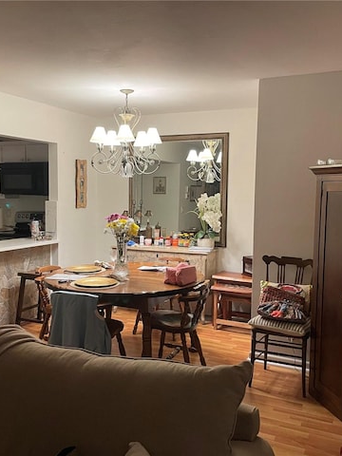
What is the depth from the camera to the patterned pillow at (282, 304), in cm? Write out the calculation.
Edges: (258, 306), (307, 318)
Real span parallel to the image plane ≈ 39.7 cm
Span in the image = sqrt((307 - 258)^2 + (318 - 306)^2) = 50 px
Focal length ≈ 460 px
Distance from the camera = focal length * real span / span in the image = 460 * 39.7 / 50 = 365.2 cm
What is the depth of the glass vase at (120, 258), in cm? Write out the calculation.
Edges: (123, 236), (119, 281)
Real span parallel to the image plane ≈ 40.2 cm
Span in the image = sqrt((123 - 119)^2 + (281 - 236)^2) = 45 px
Distance from the camera = focal length * real span / span in the image = 460 * 40.2 / 45 = 410.9 cm
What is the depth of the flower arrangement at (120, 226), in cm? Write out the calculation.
Edges: (106, 222), (139, 230)
Real span parallel to the image plane ≈ 30.1 cm
Span in the image = sqrt((139 - 106)^2 + (230 - 222)^2) = 34 px
Distance from the camera = focal length * real span / span in the image = 460 * 30.1 / 34 = 407.2 cm
